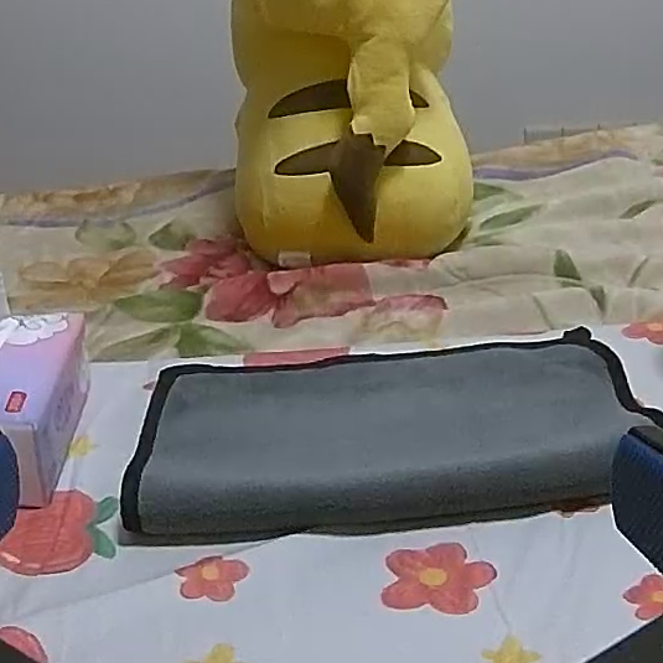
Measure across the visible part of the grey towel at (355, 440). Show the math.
Physical size ~ 29.3 cm
Edge pixels: (131, 460), (641, 416)
Size in the image = sqrt((641 - 131)**2 + (460 - 416)**2) = 512 px
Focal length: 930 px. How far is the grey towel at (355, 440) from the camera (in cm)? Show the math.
Depth = focal length * physical size / size in the image = 930 * 29.3 / 512 = 53.2 cm
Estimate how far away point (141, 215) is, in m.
1.074
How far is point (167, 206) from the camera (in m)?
1.083
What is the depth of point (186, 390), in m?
0.597
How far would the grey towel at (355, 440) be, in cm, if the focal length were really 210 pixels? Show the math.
Depth = focal length * physical size / size in the image = 210 * 29.3 / 512 = 12.0 cm
